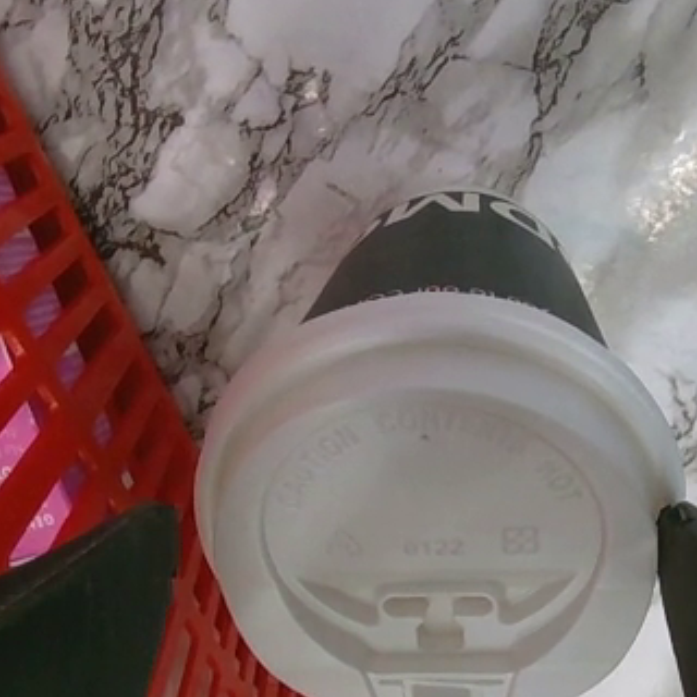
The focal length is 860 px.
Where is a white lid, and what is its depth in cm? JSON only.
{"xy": [436, 473], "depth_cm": 13.6}
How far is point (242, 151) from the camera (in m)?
0.23
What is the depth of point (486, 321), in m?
0.13
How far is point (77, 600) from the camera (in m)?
0.11
